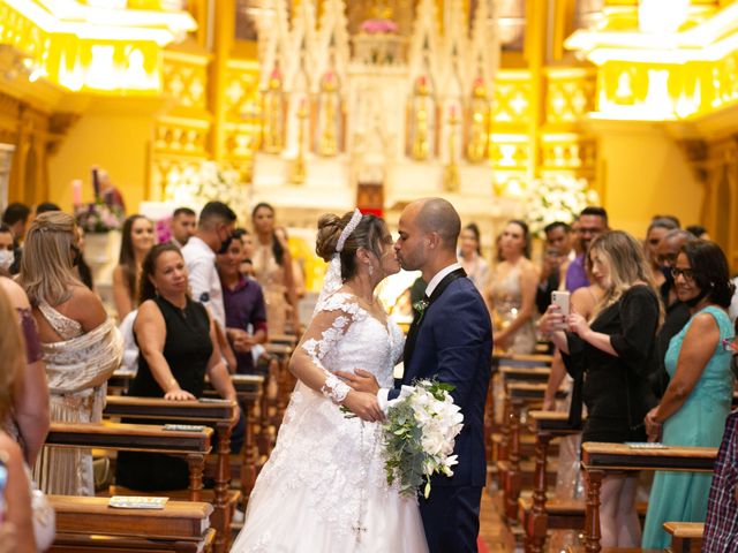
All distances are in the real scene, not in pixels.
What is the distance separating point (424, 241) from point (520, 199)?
42.4 ft

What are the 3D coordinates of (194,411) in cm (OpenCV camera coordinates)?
(-82, 63, 598)

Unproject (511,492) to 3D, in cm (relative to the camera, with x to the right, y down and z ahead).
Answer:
(88, 133, 787)

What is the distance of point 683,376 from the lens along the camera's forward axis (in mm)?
5445

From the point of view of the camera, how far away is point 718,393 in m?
5.52

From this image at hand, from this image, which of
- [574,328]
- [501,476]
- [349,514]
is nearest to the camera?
[349,514]

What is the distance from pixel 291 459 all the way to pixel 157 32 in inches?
452

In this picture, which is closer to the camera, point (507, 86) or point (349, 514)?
point (349, 514)

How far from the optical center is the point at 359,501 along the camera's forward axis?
15.1ft

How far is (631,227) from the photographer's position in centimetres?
1596

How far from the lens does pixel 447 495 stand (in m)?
4.31

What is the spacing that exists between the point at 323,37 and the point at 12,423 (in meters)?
14.0

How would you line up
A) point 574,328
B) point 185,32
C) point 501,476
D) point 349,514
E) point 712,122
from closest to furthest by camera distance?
point 349,514 → point 574,328 → point 501,476 → point 712,122 → point 185,32

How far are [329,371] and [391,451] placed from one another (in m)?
0.61

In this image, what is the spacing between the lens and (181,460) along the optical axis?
6.30 metres

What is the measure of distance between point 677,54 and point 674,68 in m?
0.17

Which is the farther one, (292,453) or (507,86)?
(507,86)

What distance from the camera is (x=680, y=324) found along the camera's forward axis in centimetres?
607

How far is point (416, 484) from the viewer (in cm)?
420

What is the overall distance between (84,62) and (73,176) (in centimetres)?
138

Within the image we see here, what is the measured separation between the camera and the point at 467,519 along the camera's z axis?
4309 mm

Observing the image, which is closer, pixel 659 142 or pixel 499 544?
pixel 499 544

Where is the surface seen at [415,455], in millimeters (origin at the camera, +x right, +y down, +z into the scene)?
(151, 579, 4129)
